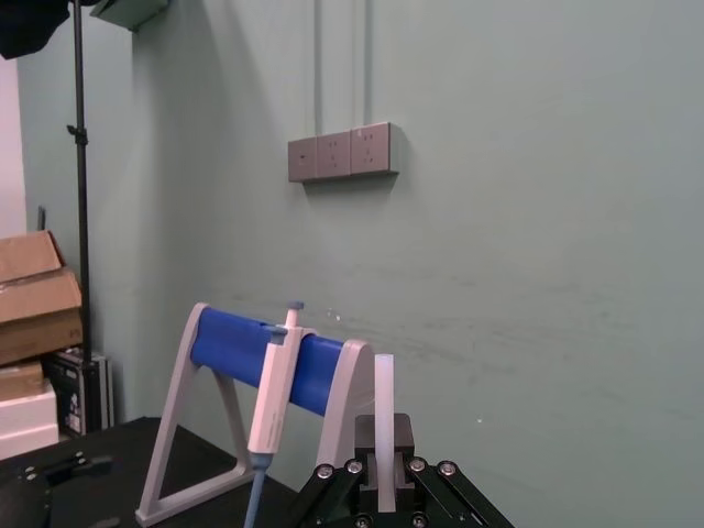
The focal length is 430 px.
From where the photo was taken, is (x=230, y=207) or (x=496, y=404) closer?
(x=496, y=404)

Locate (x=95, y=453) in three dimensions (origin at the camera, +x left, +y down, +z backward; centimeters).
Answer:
(42.7, 29.9, -70.2)

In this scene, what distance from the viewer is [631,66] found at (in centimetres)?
57.2

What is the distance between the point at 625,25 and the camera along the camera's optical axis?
0.57 meters

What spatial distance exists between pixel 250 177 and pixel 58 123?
4.605 ft

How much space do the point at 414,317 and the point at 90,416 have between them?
38.07 inches

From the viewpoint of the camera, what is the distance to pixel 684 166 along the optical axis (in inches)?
21.39

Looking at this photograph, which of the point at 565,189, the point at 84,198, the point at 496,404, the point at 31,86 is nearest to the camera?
the point at 565,189

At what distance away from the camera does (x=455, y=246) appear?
2.425 feet

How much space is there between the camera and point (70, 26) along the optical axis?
1750 millimetres

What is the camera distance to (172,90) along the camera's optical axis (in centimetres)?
126.7

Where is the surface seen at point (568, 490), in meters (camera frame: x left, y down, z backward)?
(-0.319, 0.330, -0.647)

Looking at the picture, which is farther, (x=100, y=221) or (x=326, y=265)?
(x=100, y=221)

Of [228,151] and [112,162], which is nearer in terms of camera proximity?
[228,151]

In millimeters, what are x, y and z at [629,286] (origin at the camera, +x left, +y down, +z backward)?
(-373, 21, -586)

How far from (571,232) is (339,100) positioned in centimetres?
51.8

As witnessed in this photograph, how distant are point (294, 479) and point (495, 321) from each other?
62.3cm

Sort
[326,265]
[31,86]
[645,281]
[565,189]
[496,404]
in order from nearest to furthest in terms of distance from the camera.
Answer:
[645,281]
[565,189]
[496,404]
[326,265]
[31,86]

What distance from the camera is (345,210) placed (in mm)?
884

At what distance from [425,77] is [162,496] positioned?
783mm

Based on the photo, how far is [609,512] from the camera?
613 millimetres

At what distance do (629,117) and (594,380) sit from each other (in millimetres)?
367

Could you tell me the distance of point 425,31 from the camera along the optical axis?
0.75 meters
